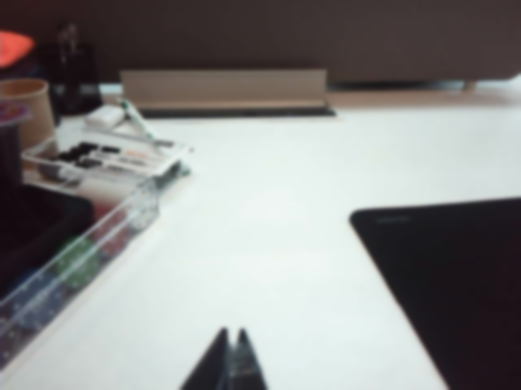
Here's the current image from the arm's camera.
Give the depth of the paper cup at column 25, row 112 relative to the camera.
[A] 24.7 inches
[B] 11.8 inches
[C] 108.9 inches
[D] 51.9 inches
B
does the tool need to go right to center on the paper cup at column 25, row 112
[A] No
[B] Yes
A
